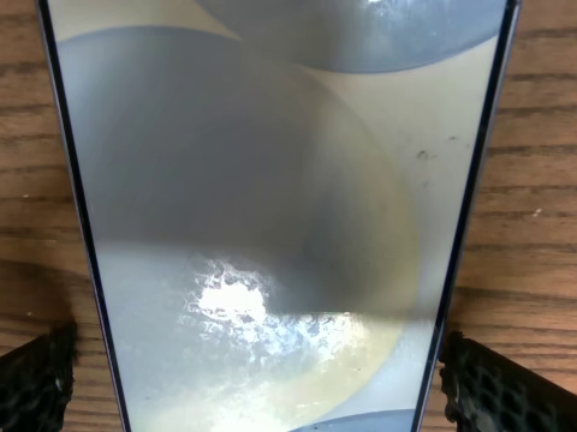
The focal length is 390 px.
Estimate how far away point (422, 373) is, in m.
0.094
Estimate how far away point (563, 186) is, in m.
0.082
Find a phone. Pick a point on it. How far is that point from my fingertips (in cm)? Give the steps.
Where the fingertips would meet: at (258, 354), depth ≈ 9.5 cm
Phone: at (278, 120), depth ≈ 7.1 cm
Ahead = object depth - fingertip depth = 7.1 - 9.5 = -2.4 cm
Right of the fingertips ≈ 0.4 cm
Down from the fingertips ≈ -5.1 cm
Distance = √(ahead² + right² + down²) = √((-2.4)² + 0.4² + (-5.1)²) = 5.7 cm
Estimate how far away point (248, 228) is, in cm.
7.9
